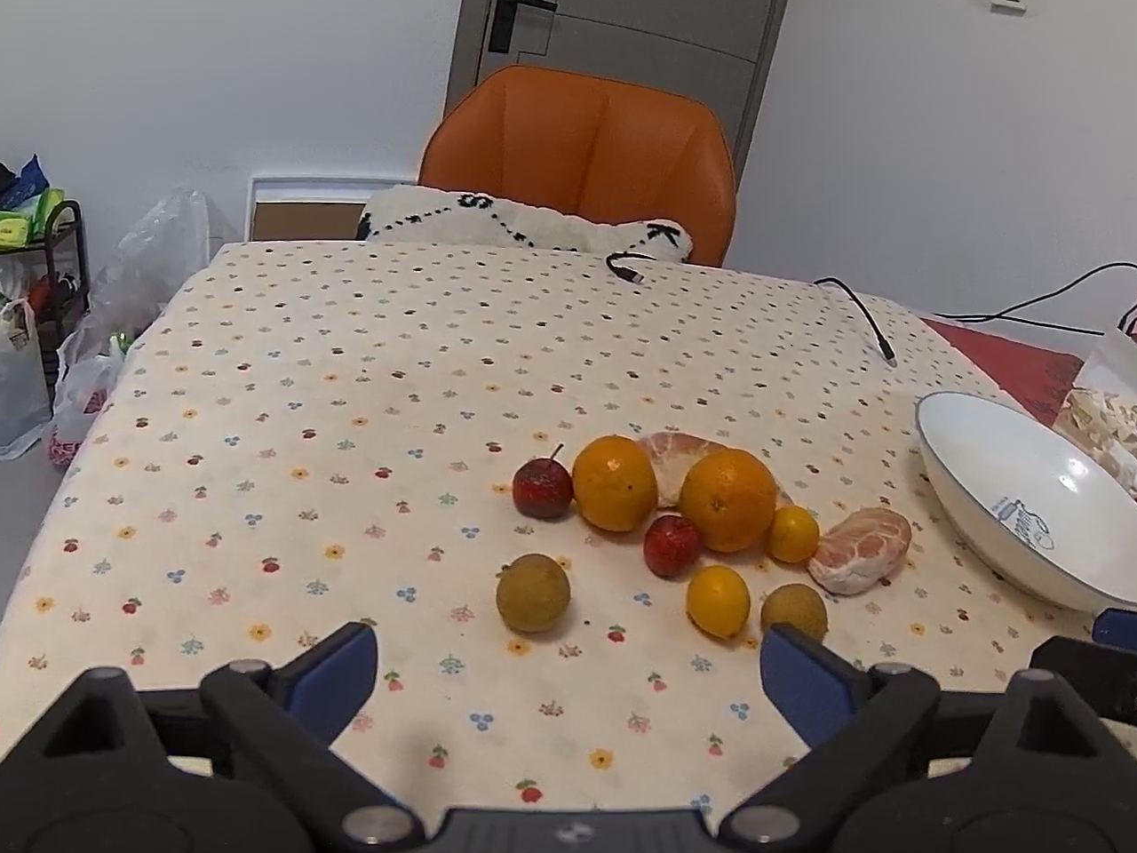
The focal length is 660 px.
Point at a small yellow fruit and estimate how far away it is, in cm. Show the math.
Position in the image: (715, 601)
Opposite edges: (718, 565), (718, 637)
Size in the image = 637 - 565 = 72 px
Physical size ≈ 2.7 cm
Depth = focal length · physical size / size in the image = 660 · 2.7 / 72 = 24.8 cm
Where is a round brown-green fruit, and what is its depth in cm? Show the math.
Position in the image: (533, 588)
Opposite edges: (532, 554), (532, 633)
Size in the image = 633 - 554 = 79 px
Physical size ≈ 2.7 cm
Depth = focal length · physical size / size in the image = 660 · 2.7 / 79 = 22.6 cm
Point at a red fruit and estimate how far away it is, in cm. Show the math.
Position in the image: (671, 540)
Opposite edges: (652, 570), (689, 520)
Size in the image = √((689 - 652)² + (570 - 520)²) = 62 px
Physical size ≈ 2.5 cm
Depth = focal length · physical size / size in the image = 660 · 2.5 / 62 = 26.6 cm
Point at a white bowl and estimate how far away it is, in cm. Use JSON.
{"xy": [1041, 512], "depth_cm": 36.2}
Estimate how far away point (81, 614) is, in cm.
18.4
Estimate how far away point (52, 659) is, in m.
0.166
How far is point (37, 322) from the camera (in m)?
1.253
